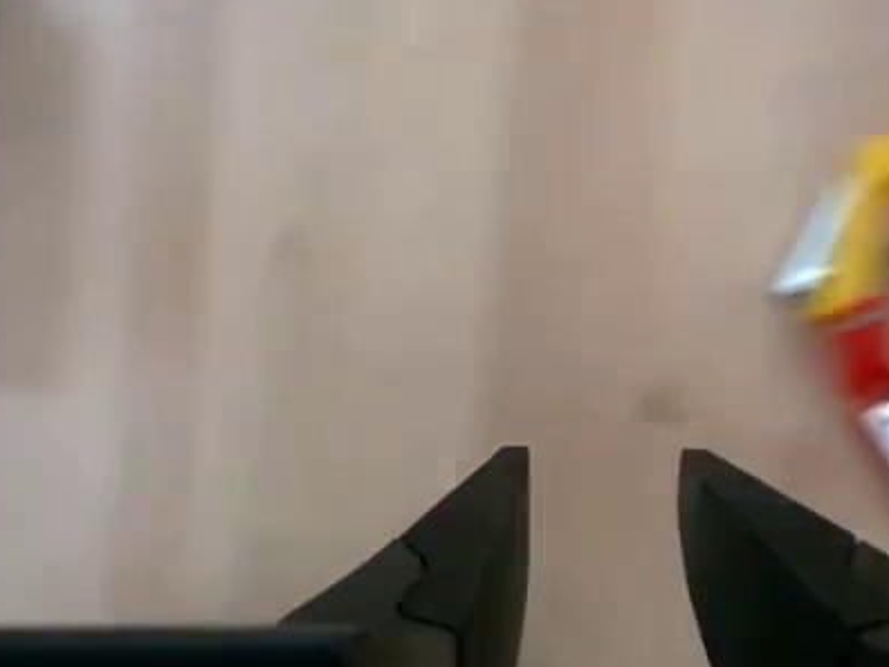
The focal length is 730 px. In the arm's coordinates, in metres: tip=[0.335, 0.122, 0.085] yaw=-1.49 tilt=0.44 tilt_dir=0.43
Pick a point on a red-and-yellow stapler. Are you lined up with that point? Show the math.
Red-and-yellow stapler: at (865, 360)
Going straight down, the gripper lands at: (635, 442)
Offset right in the picture ≈ 0.059 m
Offset up in the picture ≈ 0.022 m
Picture right, in the arm's axes = (cos(yaw), sin(yaw)) = (cos(-1.49), sin(-1.49)) = (0.081, -0.997)
Picture up, in the arm's axes = (-sin(yaw), cos(yaw)) = (0.997, 0.081)
Move = offset right * picture right + offset up * picture up = 0.059 * (0.081, -0.997) + 0.022 * (0.997, 0.081) = (0.027, -0.057) m
New position = tip + move = (0.335, 0.122) + (0.027, -0.057) = (0.362, 0.065) m
Distance to move = sqrt(0.027^2 + (-0.057)^2) = 0.063 m
Lined up (within 0.02 m)? 0.063 >= 0.02, so no
